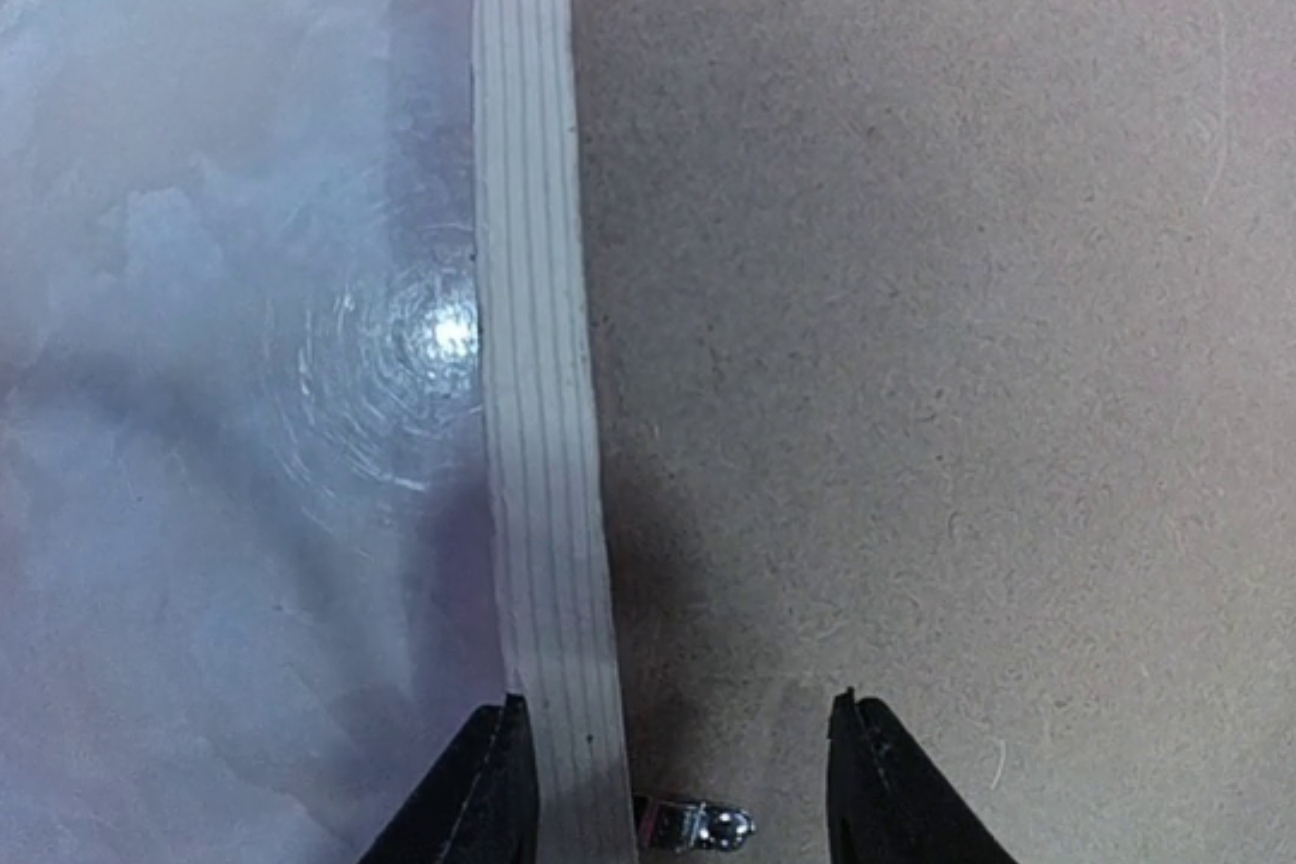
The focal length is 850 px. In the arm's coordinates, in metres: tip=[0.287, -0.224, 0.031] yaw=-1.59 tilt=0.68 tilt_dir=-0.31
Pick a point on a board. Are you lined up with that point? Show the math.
Board: pixel (980, 224)
Where the gripper would land if it went straight down: (649, 703)
Offset right in the image ≈ 0.057 m
Offset up in the image ≈ 0.072 m
Image right, in the arm's axes = (cos(yaw), sin(yaw)) = (cos(-1.59), sin(-1.59)) = (-0.019, -1.000)
Image up, in the arm's axes = (-sin(yaw), cos(yaw)) = (1.000, -0.019)
Move = offset right × image right + offset up × image up = 0.057 × (-0.019, -1.000) + 0.072 × (1.000, -0.019) = (0.071, -0.058) m
Goal = tip + move = (0.287, -0.224) + (0.071, -0.058) = (0.358, -0.282) m
Length of the move = √(0.071² + (-0.058)²) = 0.092 m
Lined up (within 0.02 m)? 0.092 ≥ 0.02, so no
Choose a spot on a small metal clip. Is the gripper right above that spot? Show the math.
Small metal clip: pixel (697, 826)
Where the gripper would land if it went straight down: (649, 703)
Offset right in the image ≈ 0.006 m
Offset up in the image ≈ -0.019 m
Image right, in the arm's axes = (cos(yaw), sin(yaw)) = (cos(-1.59), sin(-1.59)) = (-0.019, -1.000)
Image up, in the arm's axes = (-sin(yaw), cos(yaw)) = (1.000, -0.019)
Move = offset right × image right + offset up × image up = 0.006 × (-0.019, -1.000) + (-0.019) × (1.000, -0.019) = (-0.019, -0.006) m
Goal = tip + move = (0.287, -0.224) + (-0.019, -0.006) = (0.268, -0.230) m
Length of the move = √((-0.019)² + (-0.006)²) = 0.01992 m
Lined up (within 0.02 m)? 0.01992 < 0.02, so yes
